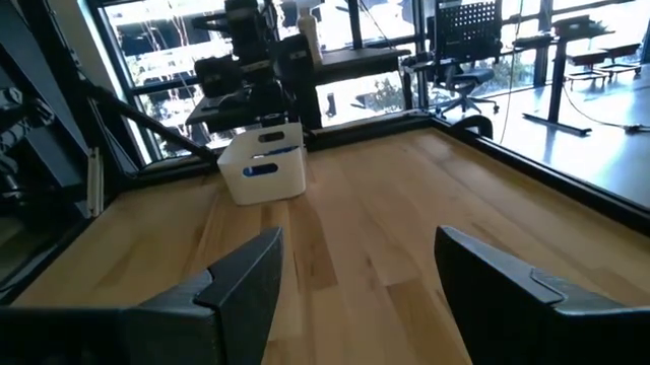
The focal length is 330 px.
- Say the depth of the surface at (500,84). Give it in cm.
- 415.7 cm
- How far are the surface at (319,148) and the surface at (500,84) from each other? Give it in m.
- 4.176 m
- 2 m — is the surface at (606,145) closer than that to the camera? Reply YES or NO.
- NO
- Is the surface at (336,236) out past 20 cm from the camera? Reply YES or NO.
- YES
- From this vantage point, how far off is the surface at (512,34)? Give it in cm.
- 284.6 cm
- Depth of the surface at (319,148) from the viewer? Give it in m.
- 0.779 m
